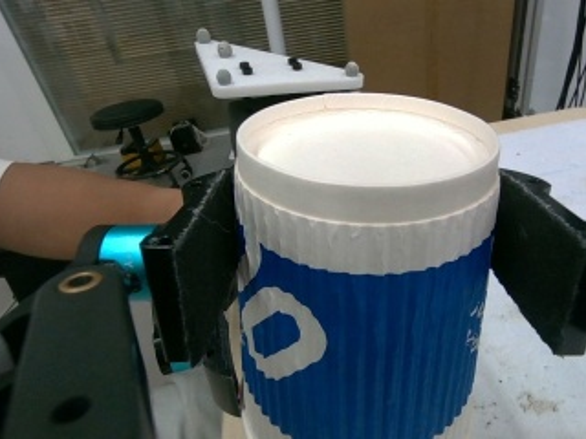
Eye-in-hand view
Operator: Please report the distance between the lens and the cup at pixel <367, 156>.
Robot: Approx. 0.085 m.
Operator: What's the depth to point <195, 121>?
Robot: Approx. 2.497 m.
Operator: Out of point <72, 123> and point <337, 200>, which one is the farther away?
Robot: Point <72, 123>.
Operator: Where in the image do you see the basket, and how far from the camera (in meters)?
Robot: I can't tell, because I don't see any basket.
